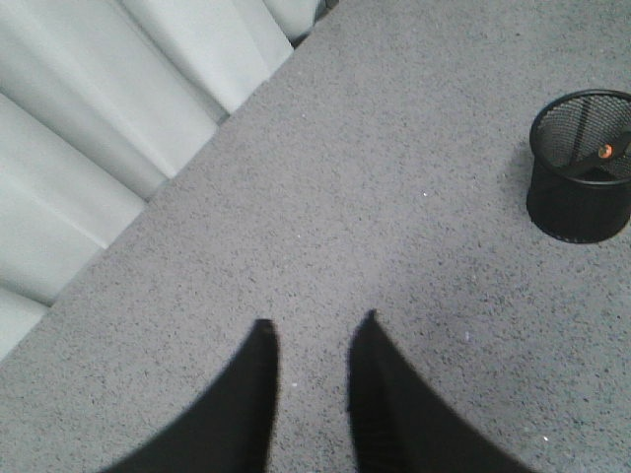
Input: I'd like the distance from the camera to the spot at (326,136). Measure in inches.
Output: It's 21.9 inches away.
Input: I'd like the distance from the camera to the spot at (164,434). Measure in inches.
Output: It's 2.7 inches away.
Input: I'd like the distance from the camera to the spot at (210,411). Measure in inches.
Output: It's 2.9 inches away.
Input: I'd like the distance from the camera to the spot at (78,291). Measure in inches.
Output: It's 21.3 inches away.
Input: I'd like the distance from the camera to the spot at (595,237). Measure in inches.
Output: It's 16.0 inches away.
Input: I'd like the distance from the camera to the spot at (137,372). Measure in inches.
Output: It's 18.6 inches away.
